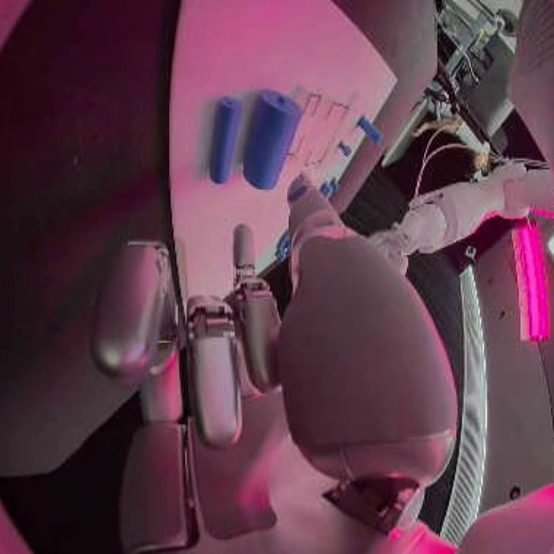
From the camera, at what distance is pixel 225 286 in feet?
1.032

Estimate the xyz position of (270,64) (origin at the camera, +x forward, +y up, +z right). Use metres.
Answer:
(0.105, 0.117, -0.006)

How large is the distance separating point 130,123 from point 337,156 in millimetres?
304

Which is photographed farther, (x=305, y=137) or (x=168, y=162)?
(x=305, y=137)

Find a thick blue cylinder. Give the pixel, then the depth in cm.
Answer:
(270, 139), 12.5 cm

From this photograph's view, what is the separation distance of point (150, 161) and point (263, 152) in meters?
0.078

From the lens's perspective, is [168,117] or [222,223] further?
[222,223]

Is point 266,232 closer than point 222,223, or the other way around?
point 222,223

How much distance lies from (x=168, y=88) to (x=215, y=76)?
2.8 centimetres

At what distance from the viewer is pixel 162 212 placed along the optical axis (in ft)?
0.433

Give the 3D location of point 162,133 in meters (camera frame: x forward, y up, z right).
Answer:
(0.093, 0.067, -0.068)

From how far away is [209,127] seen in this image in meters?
0.111

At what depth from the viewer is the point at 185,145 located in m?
0.107

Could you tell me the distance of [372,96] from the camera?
23.4cm

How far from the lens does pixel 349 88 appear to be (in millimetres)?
181

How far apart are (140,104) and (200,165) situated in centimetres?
5.8

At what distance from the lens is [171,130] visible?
0.305 ft

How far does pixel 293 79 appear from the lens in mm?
127
